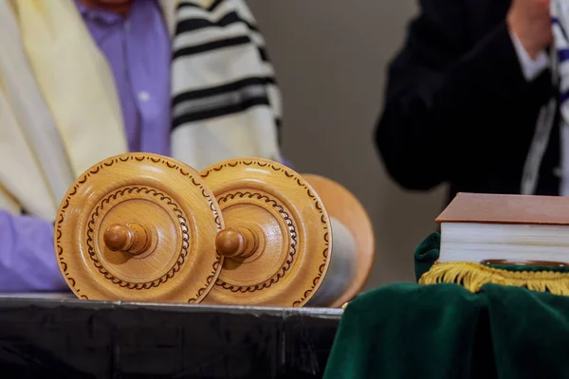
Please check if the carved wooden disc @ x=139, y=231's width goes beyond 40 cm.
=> Nope
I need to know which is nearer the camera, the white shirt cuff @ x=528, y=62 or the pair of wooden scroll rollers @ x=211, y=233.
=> The pair of wooden scroll rollers
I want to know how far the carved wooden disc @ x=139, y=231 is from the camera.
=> ~138 cm
